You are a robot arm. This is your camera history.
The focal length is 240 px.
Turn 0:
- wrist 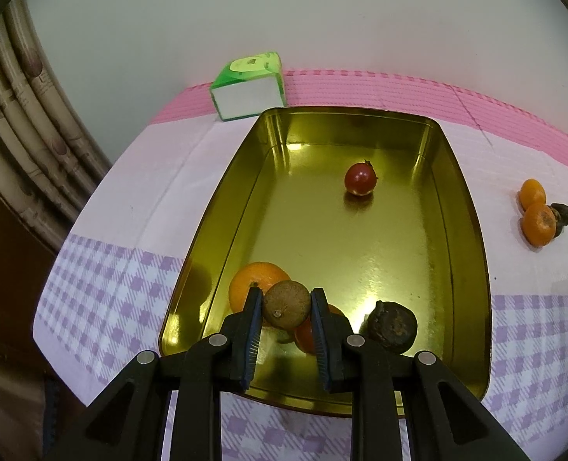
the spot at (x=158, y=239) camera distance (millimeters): 212
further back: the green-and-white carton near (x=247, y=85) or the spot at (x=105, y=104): spot at (x=105, y=104)
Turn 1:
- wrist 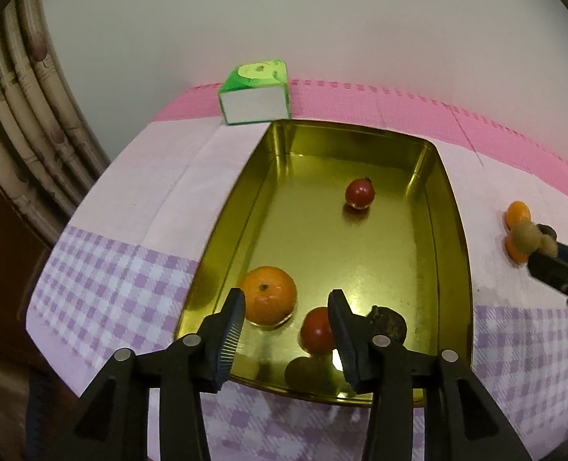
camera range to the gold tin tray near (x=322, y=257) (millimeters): 195
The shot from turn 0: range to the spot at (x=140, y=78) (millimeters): 447
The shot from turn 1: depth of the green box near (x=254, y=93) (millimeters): 288
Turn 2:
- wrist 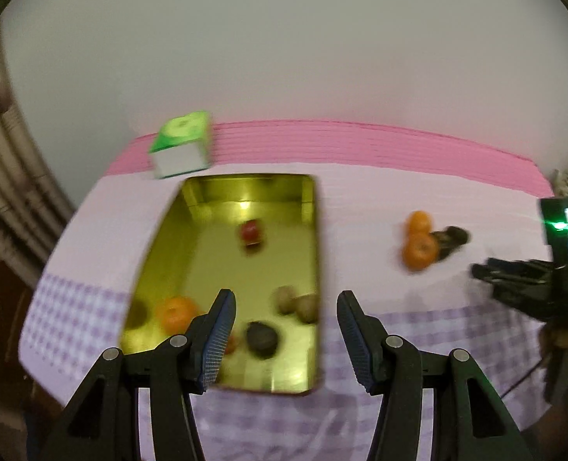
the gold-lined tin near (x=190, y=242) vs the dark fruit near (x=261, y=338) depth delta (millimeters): 97
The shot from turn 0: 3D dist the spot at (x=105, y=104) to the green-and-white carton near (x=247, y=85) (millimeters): 614
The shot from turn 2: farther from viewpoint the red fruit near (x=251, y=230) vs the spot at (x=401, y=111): spot at (x=401, y=111)
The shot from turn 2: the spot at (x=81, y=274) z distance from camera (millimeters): 258
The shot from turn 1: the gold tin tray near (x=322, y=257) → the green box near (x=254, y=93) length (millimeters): 240
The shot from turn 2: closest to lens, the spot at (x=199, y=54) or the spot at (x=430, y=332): spot at (x=430, y=332)
